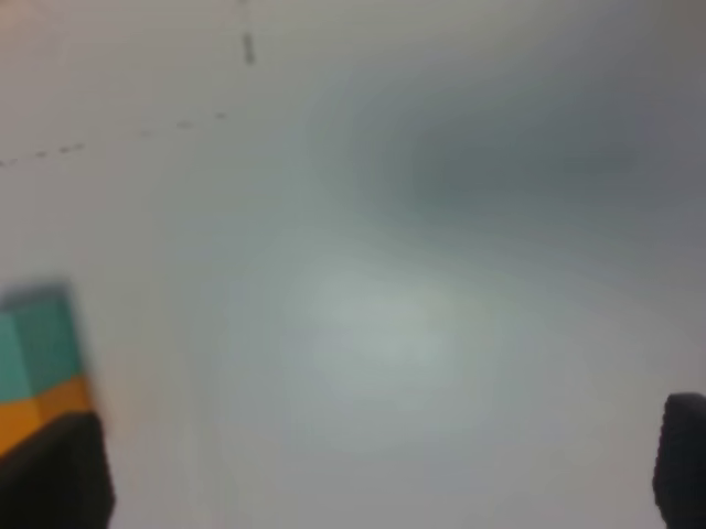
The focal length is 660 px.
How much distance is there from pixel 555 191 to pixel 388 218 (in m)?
0.073

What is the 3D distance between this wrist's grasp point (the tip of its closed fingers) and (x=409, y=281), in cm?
19.0

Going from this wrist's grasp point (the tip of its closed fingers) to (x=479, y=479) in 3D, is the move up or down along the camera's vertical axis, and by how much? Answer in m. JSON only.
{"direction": "down", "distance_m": 0.068}

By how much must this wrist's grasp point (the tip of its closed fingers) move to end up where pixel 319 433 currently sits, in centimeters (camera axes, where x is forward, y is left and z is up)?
(20.8, 2.0, -5.1)

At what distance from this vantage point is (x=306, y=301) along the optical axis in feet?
1.050

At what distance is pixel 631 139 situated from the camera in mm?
276

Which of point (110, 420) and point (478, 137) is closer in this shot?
point (478, 137)

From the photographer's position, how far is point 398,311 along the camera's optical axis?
0.310m

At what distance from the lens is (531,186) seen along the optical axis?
0.288 meters

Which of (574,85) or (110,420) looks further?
(110,420)

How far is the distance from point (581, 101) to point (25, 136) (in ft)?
0.883

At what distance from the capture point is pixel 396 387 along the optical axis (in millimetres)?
315

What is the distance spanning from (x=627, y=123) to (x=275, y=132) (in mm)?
153

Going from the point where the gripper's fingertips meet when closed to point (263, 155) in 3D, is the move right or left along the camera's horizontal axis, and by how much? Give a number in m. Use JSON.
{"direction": "left", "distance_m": 0.046}

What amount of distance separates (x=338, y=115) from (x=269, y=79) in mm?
36

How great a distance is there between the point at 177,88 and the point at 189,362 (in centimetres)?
13.5

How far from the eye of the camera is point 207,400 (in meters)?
0.339

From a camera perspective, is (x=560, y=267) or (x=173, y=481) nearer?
(x=560, y=267)

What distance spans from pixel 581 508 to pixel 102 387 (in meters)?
0.244

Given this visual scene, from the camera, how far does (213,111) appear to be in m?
0.317

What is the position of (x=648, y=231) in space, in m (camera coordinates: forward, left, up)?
(0.279, -0.124, 0.015)

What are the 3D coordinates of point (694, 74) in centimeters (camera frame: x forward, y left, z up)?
(26.7, -13.7, 7.7)

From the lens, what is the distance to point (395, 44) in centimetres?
29.3

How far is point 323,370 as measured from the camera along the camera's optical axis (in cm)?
32.3

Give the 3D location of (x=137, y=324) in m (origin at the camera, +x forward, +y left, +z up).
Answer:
(0.342, 0.109, -0.029)
